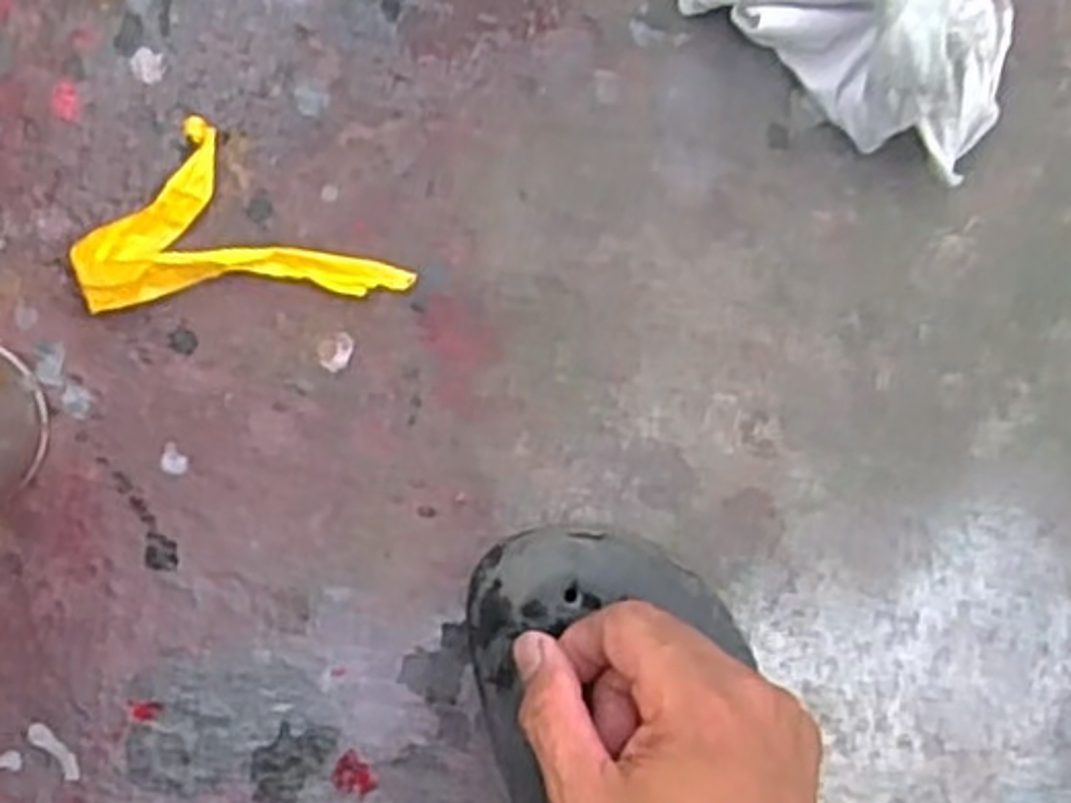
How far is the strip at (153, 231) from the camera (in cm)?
52.2
